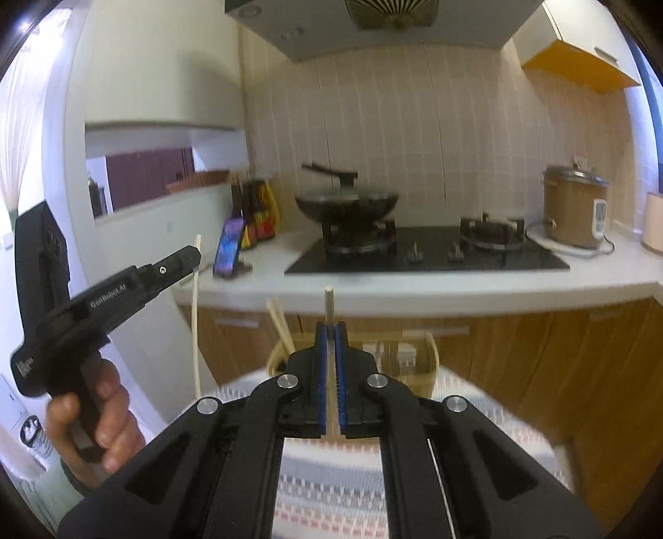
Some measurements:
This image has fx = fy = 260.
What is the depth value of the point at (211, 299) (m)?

0.601 m

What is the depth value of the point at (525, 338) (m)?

0.435 m

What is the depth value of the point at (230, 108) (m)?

0.848 m

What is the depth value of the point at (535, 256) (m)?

0.500 m

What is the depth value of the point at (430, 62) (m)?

0.684 m

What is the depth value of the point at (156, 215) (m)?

0.579 m

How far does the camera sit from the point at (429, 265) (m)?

0.542 m

